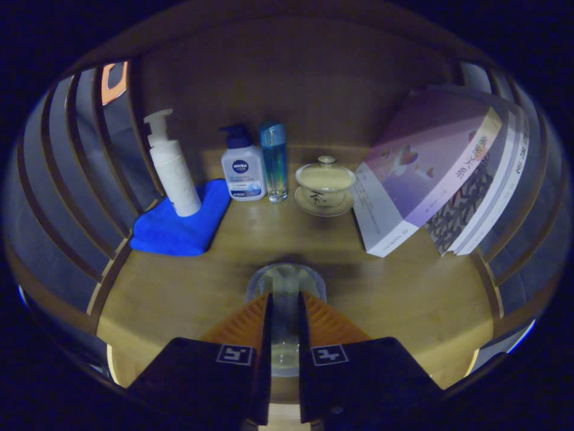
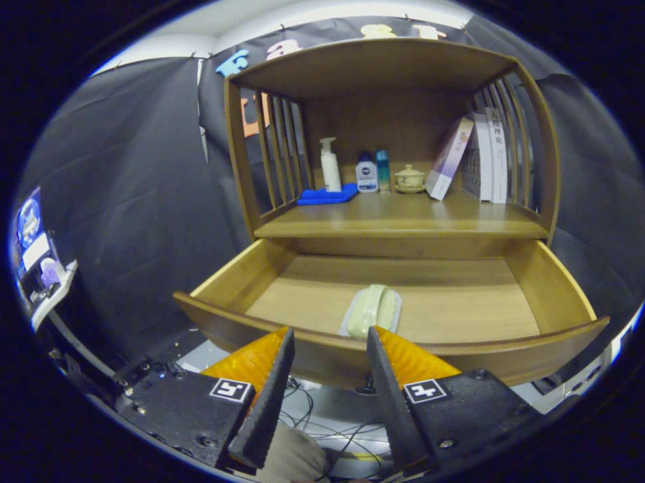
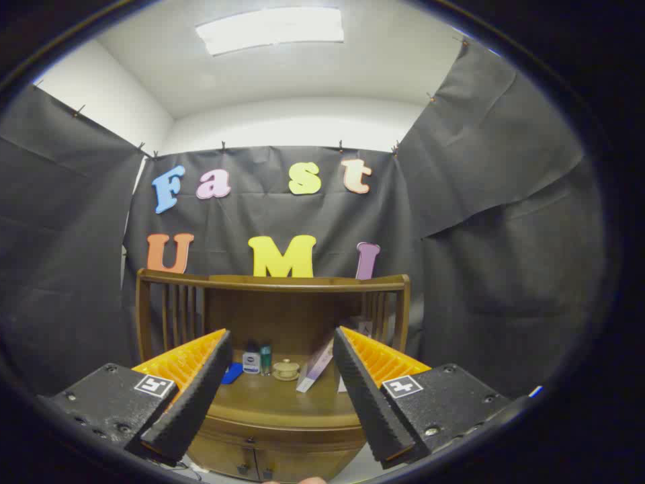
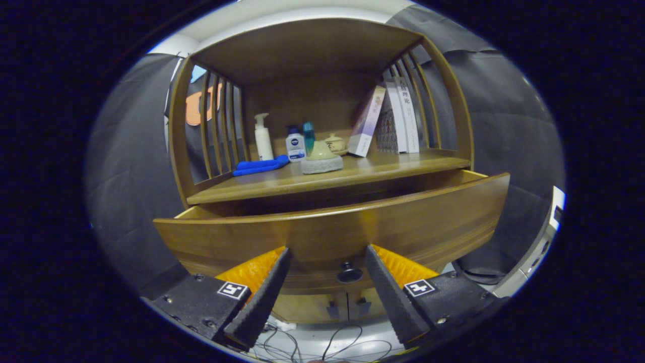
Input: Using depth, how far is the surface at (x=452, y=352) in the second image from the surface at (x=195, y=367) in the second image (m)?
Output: 1.128 m
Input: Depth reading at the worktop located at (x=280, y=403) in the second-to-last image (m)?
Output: 0.416 m
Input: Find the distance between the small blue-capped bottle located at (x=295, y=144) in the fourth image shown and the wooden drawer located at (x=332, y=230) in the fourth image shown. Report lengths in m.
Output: 0.427 m
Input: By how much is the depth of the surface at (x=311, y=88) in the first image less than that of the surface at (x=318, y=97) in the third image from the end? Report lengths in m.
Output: 0.307 m
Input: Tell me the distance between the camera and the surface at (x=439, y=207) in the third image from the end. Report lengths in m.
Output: 0.394 m
